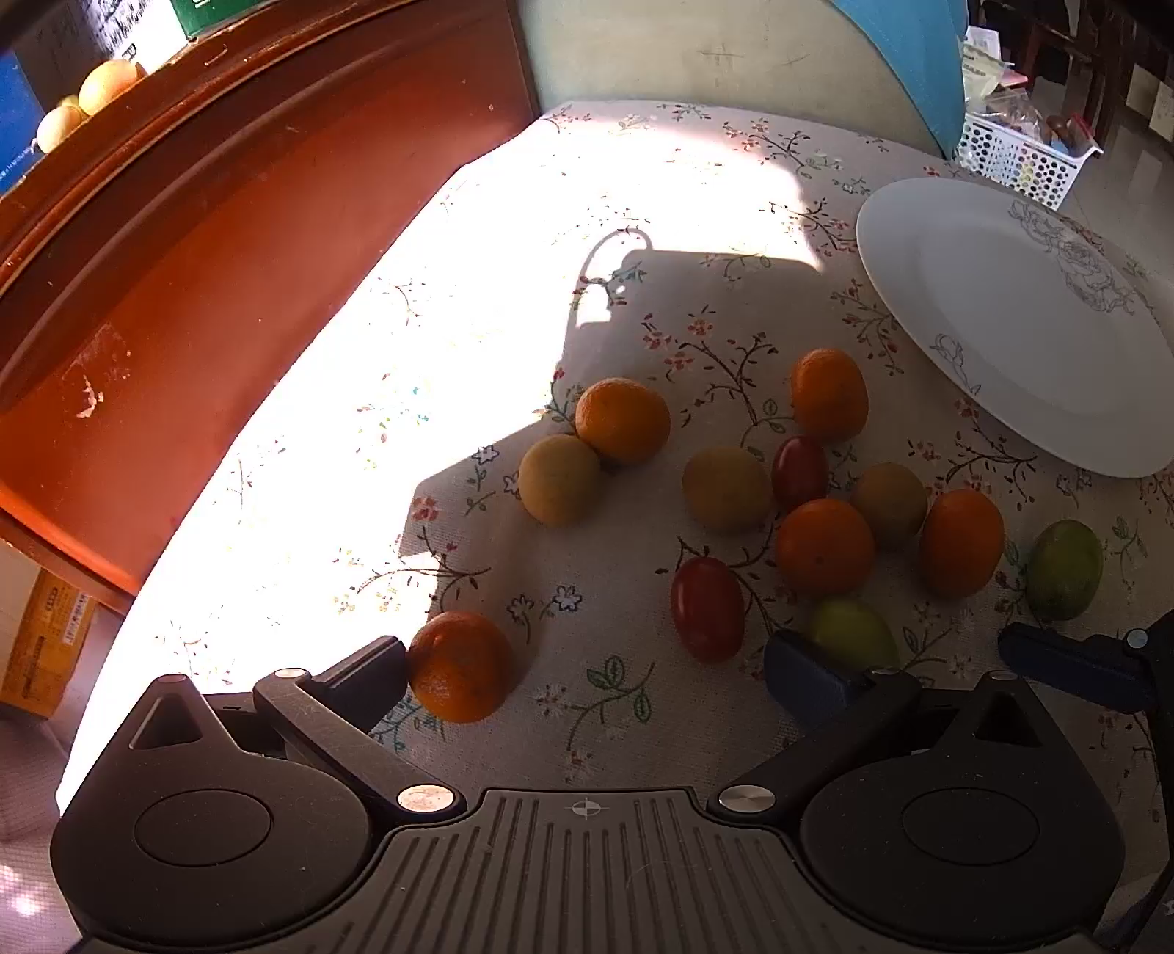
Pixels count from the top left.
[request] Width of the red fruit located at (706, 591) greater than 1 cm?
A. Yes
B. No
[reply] A
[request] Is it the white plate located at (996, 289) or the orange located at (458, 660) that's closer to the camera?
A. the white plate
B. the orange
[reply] B
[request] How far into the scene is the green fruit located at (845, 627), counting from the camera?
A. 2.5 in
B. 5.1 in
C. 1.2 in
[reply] B
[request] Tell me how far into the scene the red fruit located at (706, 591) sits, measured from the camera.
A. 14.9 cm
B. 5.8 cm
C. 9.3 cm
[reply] A
